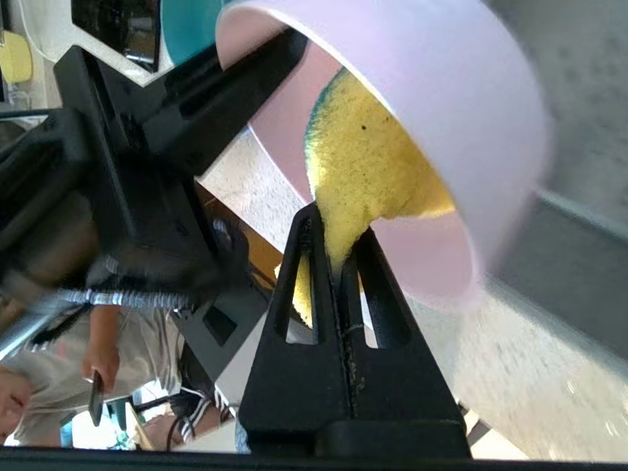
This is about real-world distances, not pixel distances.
distance the spot at pixel 623,439 and the spot at pixel 27,252
Answer: 34.9 centimetres
Need depth of the spot at pixel 80,244 from the camera.
Answer: 15.2 centimetres
depth from camera for the spot at pixel 623,439
Answer: 27.9 centimetres
